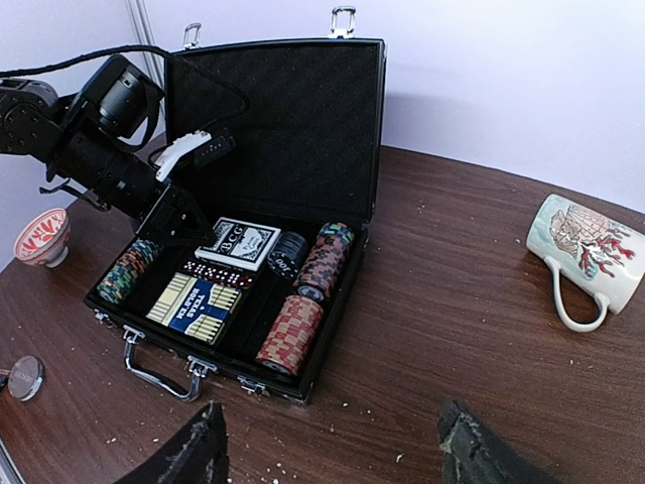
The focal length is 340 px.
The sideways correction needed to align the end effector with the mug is 10.4 inches to the right.
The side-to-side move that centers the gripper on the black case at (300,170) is 1.4 inches to the left.
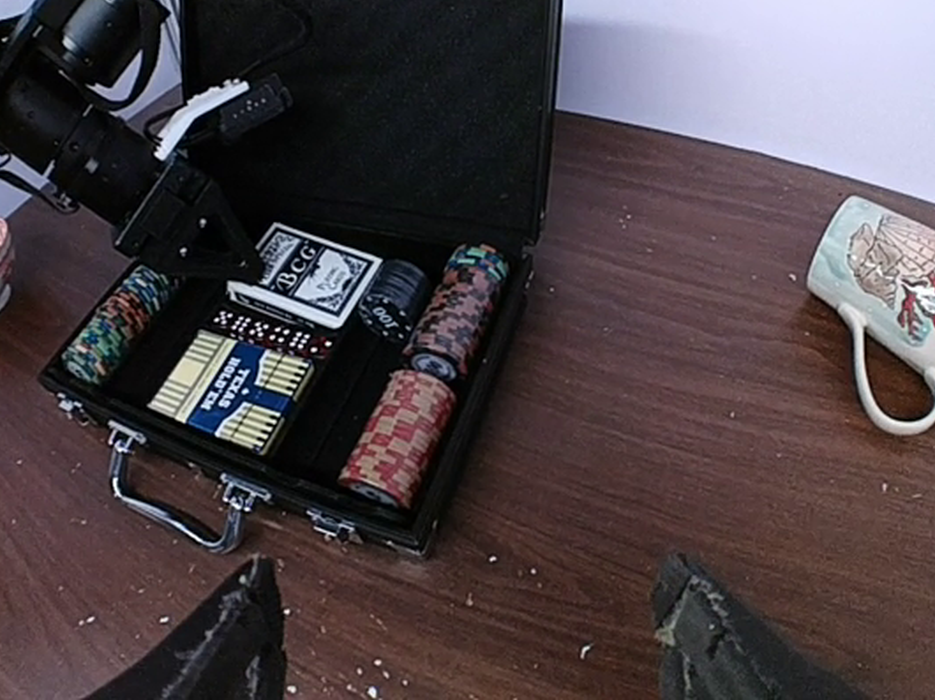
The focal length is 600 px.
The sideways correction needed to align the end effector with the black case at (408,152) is 1.5 inches to the left.
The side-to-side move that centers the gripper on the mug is 10.5 inches to the right.
